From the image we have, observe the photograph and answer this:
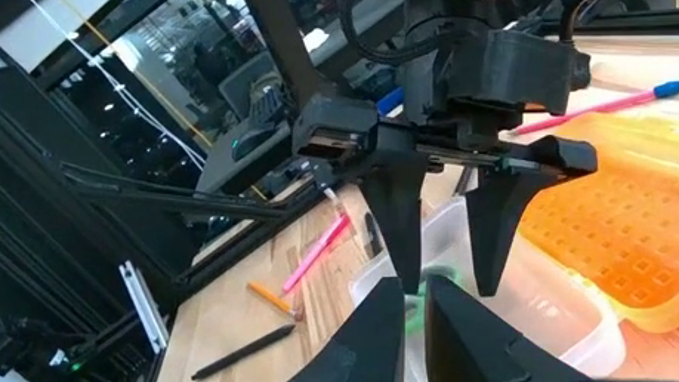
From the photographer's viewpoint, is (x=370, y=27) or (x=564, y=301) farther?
(x=370, y=27)

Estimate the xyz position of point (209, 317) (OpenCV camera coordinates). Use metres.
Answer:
(-0.178, 0.175, 0.661)

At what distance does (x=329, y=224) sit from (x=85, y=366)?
0.497m

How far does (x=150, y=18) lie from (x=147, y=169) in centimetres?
109.2

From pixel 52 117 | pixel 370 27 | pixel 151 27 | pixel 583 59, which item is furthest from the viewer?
pixel 151 27

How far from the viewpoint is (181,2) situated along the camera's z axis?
3567mm

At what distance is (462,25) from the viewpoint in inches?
10.64

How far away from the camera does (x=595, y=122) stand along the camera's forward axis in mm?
407

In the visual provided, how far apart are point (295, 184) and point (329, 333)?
0.487m

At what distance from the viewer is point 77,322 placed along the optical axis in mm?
2820

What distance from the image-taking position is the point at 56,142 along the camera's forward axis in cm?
275.9

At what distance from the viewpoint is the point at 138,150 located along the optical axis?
370.9cm

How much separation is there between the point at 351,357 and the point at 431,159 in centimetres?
22.3

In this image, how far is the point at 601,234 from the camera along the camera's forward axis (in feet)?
1.085

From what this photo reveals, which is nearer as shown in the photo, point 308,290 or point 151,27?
point 308,290

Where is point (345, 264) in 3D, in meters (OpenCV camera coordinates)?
(0.007, 0.084, 0.544)

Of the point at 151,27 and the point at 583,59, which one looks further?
the point at 151,27

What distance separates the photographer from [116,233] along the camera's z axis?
2.406 feet

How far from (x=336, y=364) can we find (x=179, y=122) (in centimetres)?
388.3

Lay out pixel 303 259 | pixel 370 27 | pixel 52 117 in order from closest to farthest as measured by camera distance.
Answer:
pixel 303 259, pixel 370 27, pixel 52 117

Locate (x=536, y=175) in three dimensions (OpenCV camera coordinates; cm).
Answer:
(11.3, -0.9, 26.9)

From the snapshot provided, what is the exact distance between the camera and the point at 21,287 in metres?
2.748

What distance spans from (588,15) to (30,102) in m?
3.078
